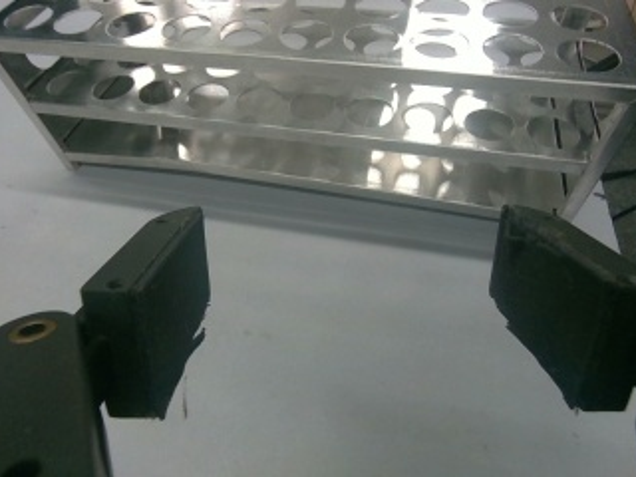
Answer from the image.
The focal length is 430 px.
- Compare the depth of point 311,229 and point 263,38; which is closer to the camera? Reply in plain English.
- Of point 311,229 and point 263,38, the one in front from the camera's view is point 263,38.
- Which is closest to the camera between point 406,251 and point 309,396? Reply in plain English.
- Checking point 406,251 against point 309,396, the one with less depth is point 309,396.
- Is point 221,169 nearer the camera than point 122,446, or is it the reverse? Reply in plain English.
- Of point 221,169 and point 122,446, the lower depth value goes to point 122,446.
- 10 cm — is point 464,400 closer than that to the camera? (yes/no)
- no
